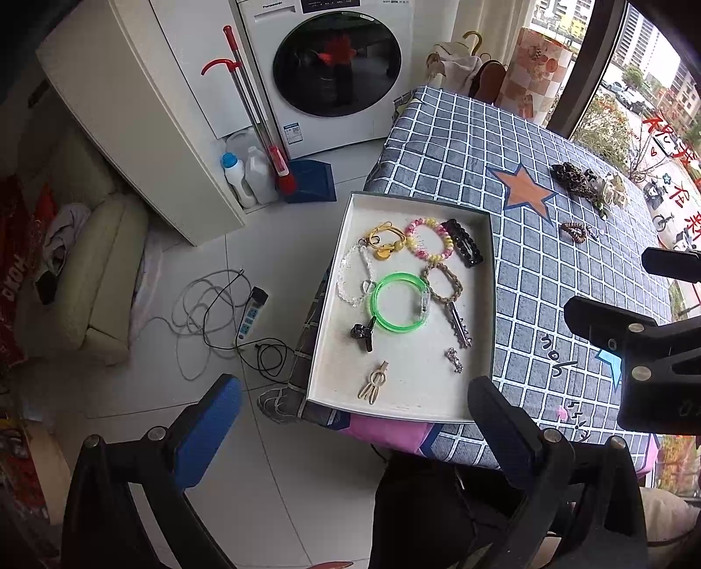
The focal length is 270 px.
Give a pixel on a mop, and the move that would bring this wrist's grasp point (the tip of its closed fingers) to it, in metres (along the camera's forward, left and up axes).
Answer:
(259,114), offset (0.609, 0.328, 0.678)

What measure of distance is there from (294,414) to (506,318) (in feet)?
1.038

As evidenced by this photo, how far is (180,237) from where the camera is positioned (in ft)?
3.678

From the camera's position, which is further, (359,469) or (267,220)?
(267,220)

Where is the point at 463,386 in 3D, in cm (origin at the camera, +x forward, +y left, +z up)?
(31.1, -13.9, -11.1)

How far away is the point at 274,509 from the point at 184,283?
1.004 m

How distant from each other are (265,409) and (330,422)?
5.14 inches

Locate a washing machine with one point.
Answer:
(333,70)

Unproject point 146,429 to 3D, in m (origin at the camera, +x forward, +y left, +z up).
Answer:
(0.828, 0.910, -0.573)

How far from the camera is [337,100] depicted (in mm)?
905

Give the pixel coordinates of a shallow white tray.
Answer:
(438, 407)

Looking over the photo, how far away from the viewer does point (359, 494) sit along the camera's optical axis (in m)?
0.746

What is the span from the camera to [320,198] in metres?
1.096

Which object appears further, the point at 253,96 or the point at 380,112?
the point at 380,112

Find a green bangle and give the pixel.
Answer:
(398, 302)

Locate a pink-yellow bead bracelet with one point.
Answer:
(427, 240)

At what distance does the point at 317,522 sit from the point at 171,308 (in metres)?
1.055

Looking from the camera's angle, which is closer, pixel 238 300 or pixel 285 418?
pixel 285 418

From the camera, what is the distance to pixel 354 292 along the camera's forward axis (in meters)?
0.363

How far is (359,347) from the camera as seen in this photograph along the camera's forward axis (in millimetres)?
337

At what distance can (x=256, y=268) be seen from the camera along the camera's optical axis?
1030mm

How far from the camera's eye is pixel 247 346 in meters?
0.928
